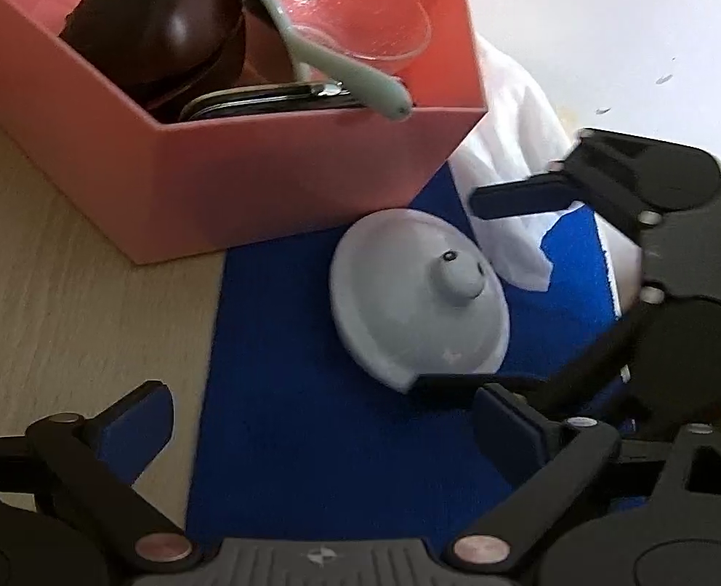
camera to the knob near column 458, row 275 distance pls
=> about 22.8 cm
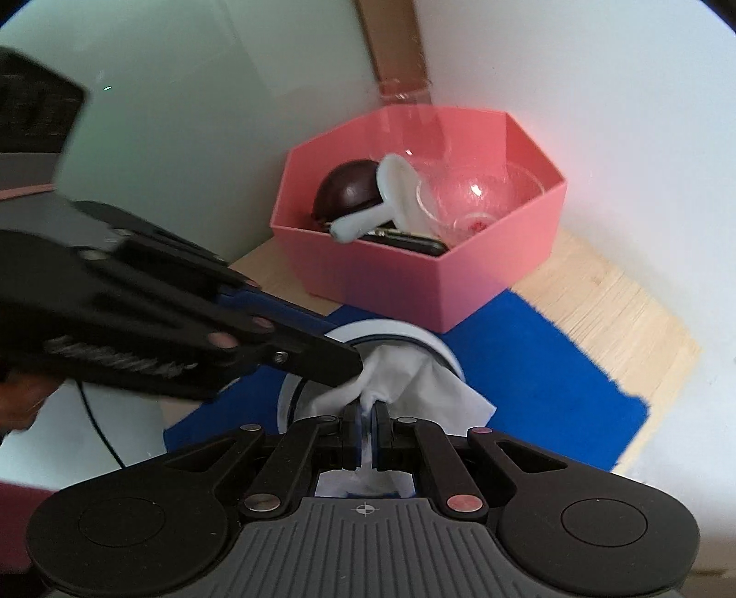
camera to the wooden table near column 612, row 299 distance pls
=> about 25.3 cm
